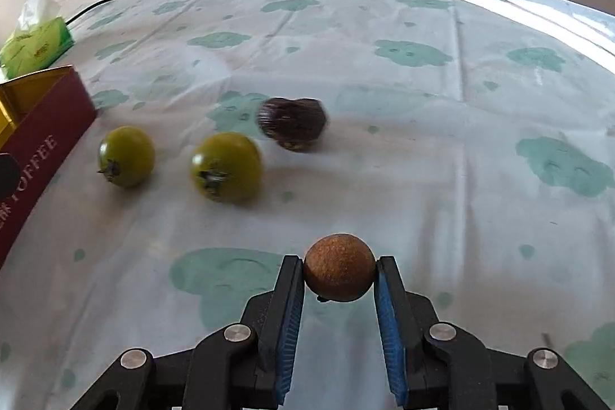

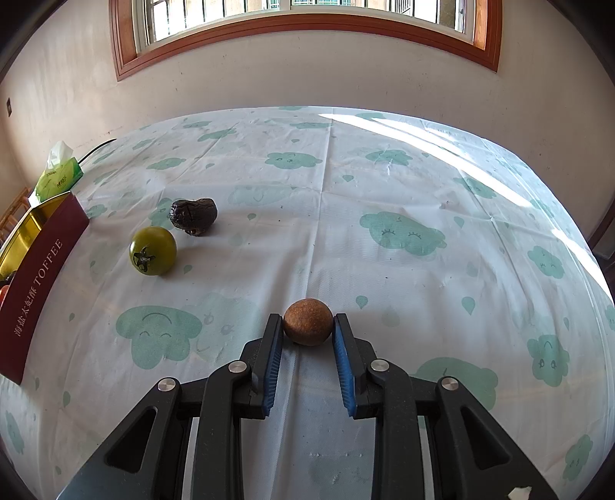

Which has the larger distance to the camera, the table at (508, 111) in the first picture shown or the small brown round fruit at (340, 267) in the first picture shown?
I think the table.

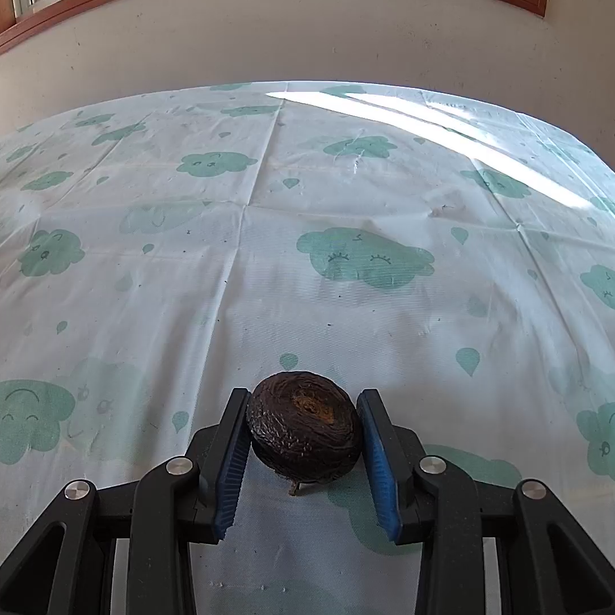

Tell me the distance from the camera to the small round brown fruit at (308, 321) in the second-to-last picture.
That's 0.105 meters.

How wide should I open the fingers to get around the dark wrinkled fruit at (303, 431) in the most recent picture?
0.033 meters, roughly.

